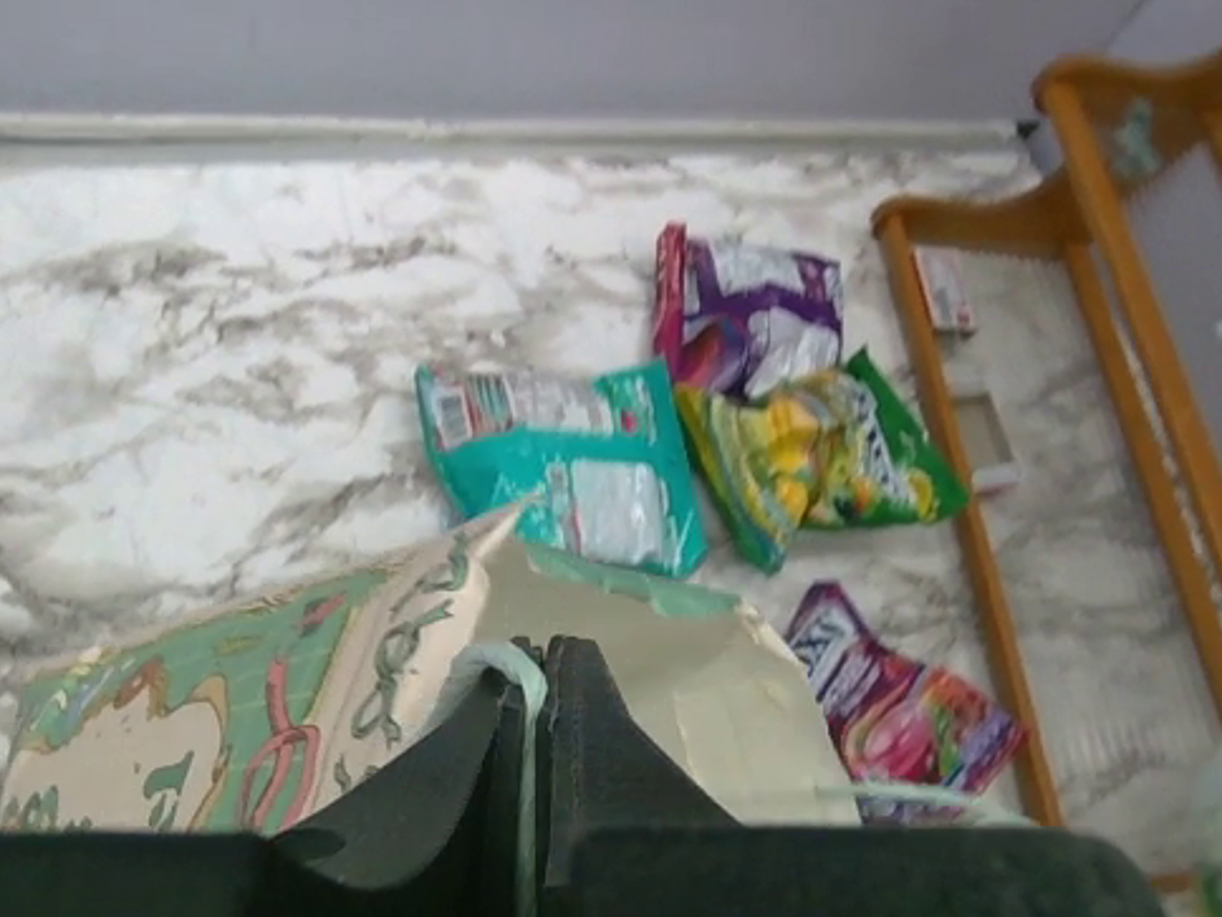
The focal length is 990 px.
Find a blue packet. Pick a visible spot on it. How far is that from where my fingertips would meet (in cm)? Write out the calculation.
Where the fingertips would meet: pixel (547, 659), depth ≈ 14.9 cm
Blue packet: pixel (594, 448), depth ≈ 55.8 cm
Ahead = object depth − fingertip depth = 55.8 − 14.9 = 40.9 cm
Right of the fingertips ≈ 0.7 cm
Down from the fingertips ≈ -6.8 cm
Total distance = √(ahead² + right² + down²) = √(40.9² + 0.7² + (-6.8)²) = 41.5 cm
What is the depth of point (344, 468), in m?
0.556
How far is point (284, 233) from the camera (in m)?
0.608
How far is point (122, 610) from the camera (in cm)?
49.2
